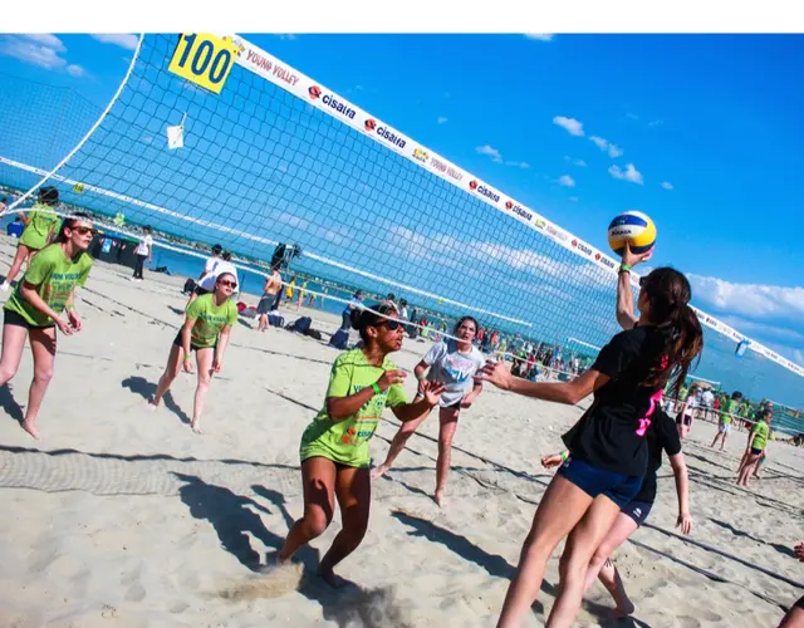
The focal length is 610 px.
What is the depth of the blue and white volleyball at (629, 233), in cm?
352.7
